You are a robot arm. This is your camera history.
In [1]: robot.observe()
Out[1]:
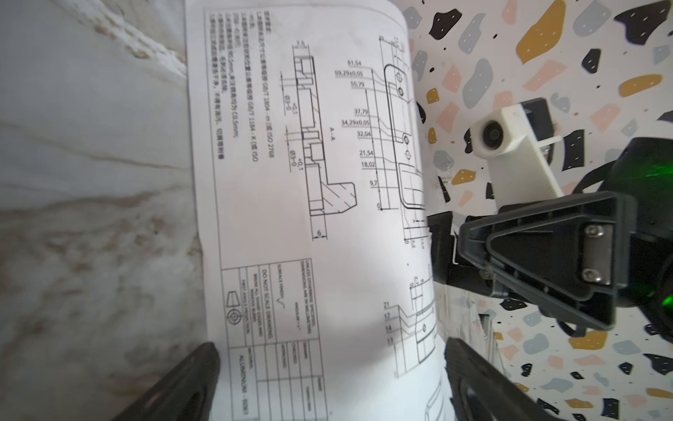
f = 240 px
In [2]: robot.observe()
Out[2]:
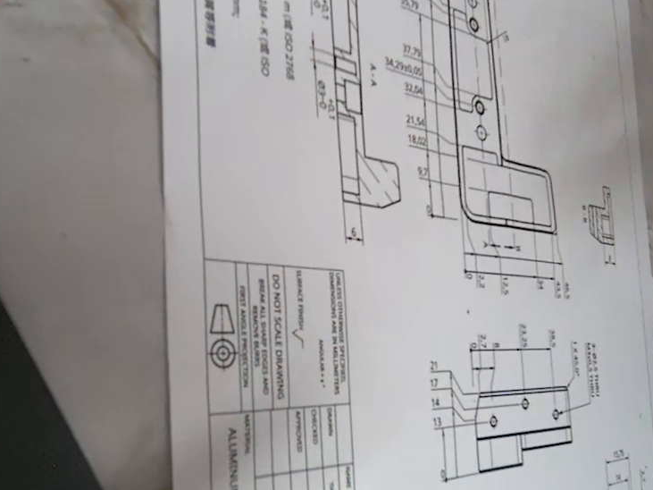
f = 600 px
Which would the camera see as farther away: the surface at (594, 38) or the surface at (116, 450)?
The surface at (594, 38), it's more distant.
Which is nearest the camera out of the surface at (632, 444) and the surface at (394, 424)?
Pretty sure it's the surface at (394, 424).
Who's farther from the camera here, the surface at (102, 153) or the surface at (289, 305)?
The surface at (289, 305) lies farther out.
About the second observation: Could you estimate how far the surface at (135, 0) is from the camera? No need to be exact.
That's 13 centimetres.
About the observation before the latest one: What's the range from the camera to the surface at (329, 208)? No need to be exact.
Maybe 11 centimetres.
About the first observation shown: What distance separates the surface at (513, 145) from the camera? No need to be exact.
Depth: 17 centimetres.
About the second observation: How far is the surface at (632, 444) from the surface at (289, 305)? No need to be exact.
Around 16 centimetres.
